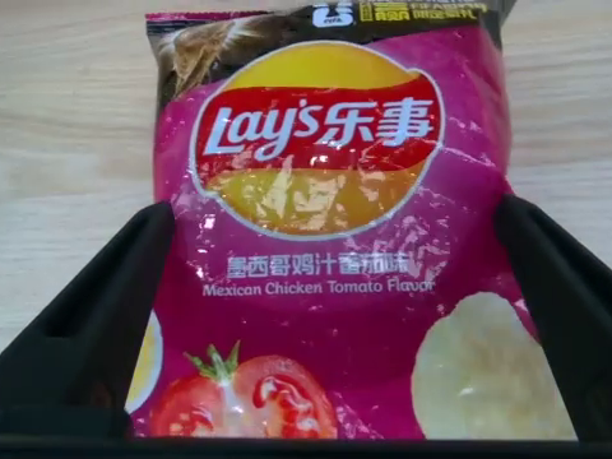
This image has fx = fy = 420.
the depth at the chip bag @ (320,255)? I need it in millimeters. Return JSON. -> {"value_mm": 120}
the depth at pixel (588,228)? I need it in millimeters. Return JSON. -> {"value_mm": 173}
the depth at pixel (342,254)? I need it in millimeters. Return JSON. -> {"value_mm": 118}
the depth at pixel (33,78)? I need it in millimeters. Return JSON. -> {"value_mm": 266}
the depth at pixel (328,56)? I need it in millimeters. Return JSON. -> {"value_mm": 147}
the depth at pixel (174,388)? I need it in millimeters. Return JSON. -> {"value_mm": 129}
